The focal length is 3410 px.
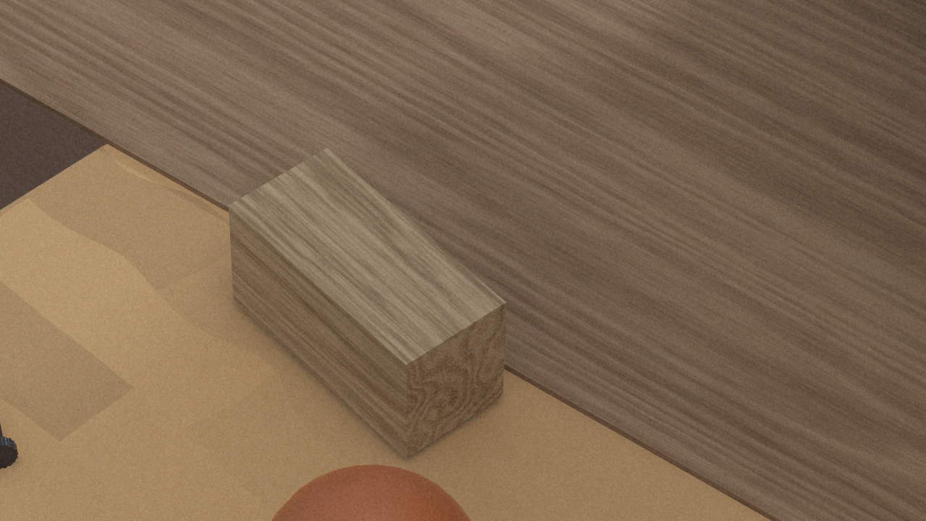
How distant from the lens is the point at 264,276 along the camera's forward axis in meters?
0.905

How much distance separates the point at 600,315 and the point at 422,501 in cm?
12.8

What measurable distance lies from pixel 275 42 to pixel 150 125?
1.93 inches

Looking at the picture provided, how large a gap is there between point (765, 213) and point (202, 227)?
0.157m

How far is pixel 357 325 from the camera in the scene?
0.875 metres

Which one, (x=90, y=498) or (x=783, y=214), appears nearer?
(x=90, y=498)

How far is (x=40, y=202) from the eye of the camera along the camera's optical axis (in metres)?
0.955

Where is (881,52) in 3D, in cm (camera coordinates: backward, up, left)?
(-99.9, 6.1, -12.3)

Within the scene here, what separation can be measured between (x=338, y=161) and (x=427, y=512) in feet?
0.442

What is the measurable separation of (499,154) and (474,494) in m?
0.123

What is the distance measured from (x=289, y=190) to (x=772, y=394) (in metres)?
0.140

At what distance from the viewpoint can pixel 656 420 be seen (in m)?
0.901

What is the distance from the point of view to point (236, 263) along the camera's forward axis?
0.915 metres

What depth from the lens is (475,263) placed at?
3.080 ft

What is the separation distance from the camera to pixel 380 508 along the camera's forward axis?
80.9 centimetres

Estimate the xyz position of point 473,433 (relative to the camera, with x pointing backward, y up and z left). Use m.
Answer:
(-0.900, -0.046, -0.003)

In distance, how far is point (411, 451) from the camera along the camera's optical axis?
890 mm

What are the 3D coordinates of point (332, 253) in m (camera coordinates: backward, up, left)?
(-0.890, 0.002, 0.034)

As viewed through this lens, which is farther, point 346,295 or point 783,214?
point 783,214

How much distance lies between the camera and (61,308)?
0.928m
